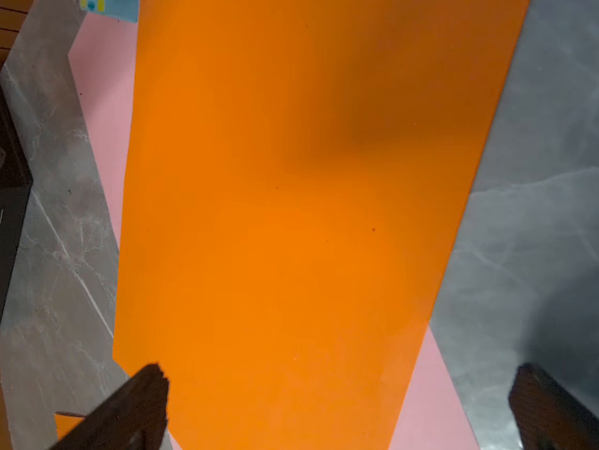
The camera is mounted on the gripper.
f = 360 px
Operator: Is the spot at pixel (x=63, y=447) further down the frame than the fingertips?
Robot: yes
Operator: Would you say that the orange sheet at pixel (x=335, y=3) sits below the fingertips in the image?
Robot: no
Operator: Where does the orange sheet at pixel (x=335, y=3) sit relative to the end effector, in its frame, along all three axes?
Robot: left: 3 millimetres / up: 83 millimetres / forward: 85 millimetres
